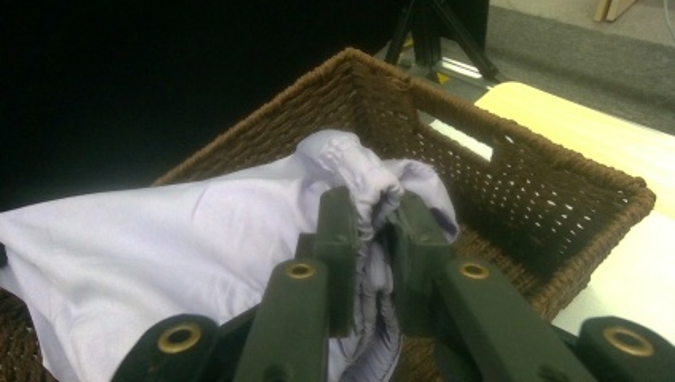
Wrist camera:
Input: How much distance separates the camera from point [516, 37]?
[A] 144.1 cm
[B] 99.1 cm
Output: [A] 144.1 cm
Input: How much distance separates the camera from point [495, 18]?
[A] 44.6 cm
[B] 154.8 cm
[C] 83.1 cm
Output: [B] 154.8 cm
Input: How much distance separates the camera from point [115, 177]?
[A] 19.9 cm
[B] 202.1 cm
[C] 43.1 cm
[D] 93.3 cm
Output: [D] 93.3 cm
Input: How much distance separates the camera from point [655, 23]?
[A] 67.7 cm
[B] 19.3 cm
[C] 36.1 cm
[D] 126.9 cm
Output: [D] 126.9 cm
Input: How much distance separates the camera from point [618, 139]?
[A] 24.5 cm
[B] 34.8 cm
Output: [B] 34.8 cm
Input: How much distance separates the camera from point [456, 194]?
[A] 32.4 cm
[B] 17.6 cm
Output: [A] 32.4 cm
